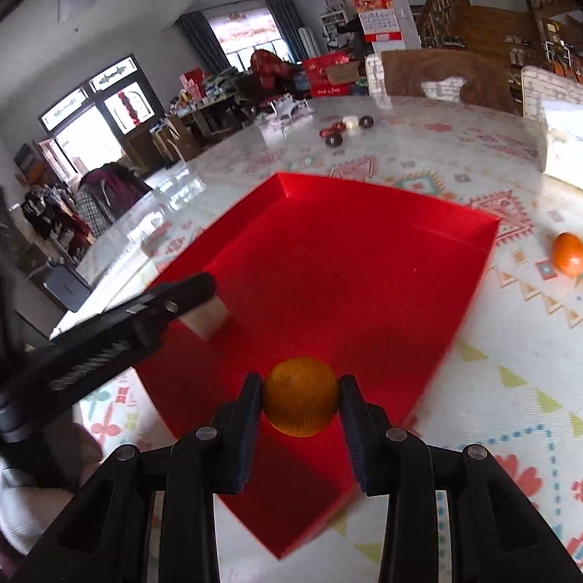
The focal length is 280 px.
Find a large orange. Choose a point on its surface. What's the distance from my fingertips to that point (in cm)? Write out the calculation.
Where the fingertips would meet: pixel (299, 385), depth ≈ 12.9 cm
Large orange: pixel (300, 393), depth ≈ 10.8 cm
Ahead = object depth - fingertip depth = 10.8 - 12.9 = -2.1 cm
Right of the fingertips ≈ 0.0 cm
Down from the fingertips ≈ -0.3 cm
Total distance = √(ahead² + right² + down²) = √((-2.1)² + 0.0² + (-0.3)²) = 2.1 cm
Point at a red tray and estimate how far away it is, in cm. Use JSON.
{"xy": [363, 278], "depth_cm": 19.5}
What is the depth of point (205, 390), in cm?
18.0
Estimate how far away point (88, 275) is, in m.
0.42
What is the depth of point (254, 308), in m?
0.21
